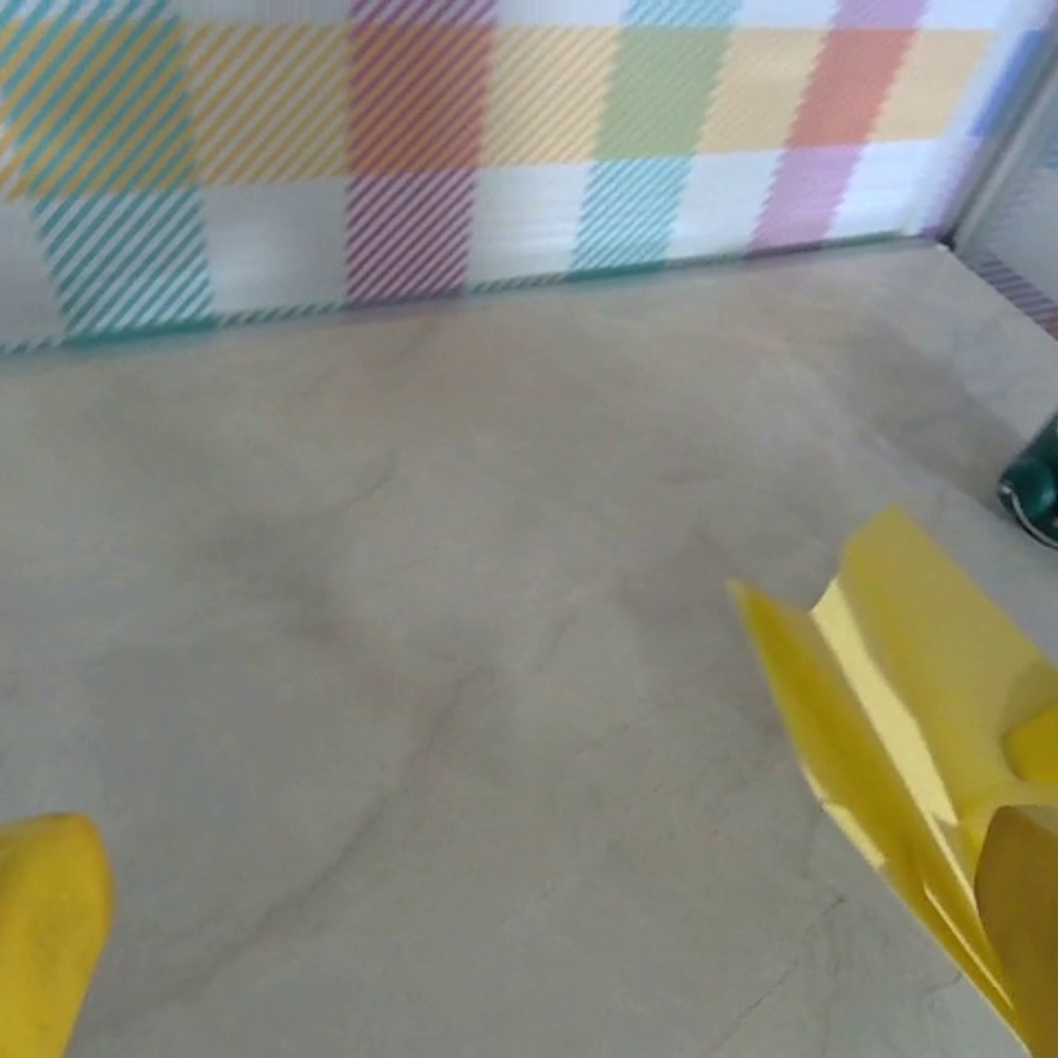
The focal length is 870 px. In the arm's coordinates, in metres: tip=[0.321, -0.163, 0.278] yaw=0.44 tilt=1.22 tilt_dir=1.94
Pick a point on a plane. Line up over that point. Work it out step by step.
Plane: pixel (924, 706)
Going straight down, the gripper lands: below the image
Offset right in the image ≈ 0.156 m
Offset up in the image ≈ 0.117 m
Image right, in the arm's axes = (cos(yaw), sin(yaw)) = (cos(0.44), sin(0.44)) = (0.905, 0.426)
Image up, in the arm's axes = (-sin(yaw), cos(yaw)) = (-0.426, 0.905)
Move = offset right × image right + offset up × image up = 0.156 × (0.905, 0.426) + 0.117 × (-0.426, 0.905) = (0.091, 0.172) m
Target = tip + move = (0.321, -0.163) + (0.091, 0.172) = (0.412, 0.009) m
Distance to move = √(0.091² + 0.172²) = 0.195 m
Lined up already (within 0.02 m)? 0.195 ≥ 0.02, so no
